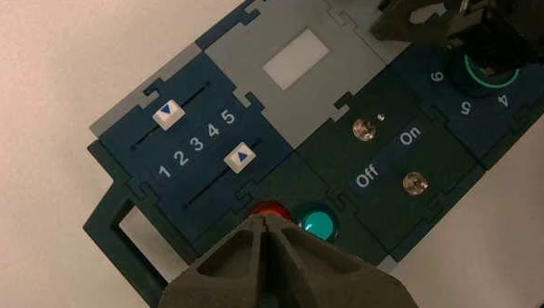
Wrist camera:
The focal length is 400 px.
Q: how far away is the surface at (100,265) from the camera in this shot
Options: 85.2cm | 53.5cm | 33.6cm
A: 33.6cm
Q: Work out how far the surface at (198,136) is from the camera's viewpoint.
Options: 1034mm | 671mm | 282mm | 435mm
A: 282mm
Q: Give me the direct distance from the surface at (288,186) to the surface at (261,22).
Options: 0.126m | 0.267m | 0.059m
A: 0.126m
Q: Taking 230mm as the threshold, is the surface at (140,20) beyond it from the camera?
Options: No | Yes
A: Yes
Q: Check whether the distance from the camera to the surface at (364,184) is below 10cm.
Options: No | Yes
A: No
